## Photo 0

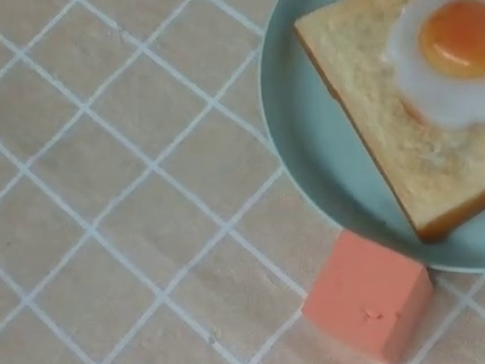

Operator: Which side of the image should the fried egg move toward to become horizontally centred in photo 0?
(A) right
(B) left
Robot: (B)
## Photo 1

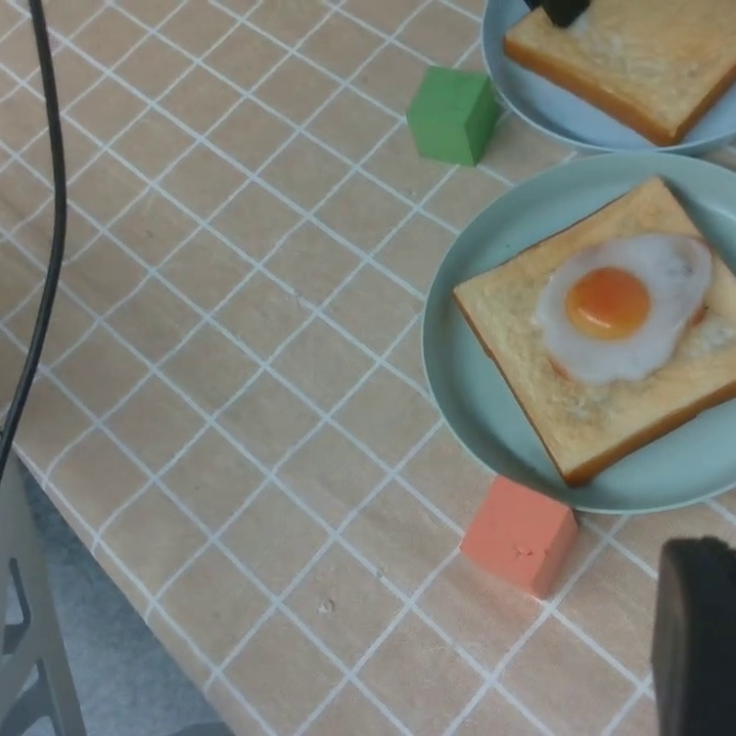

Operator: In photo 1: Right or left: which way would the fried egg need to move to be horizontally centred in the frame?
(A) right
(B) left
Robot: (B)
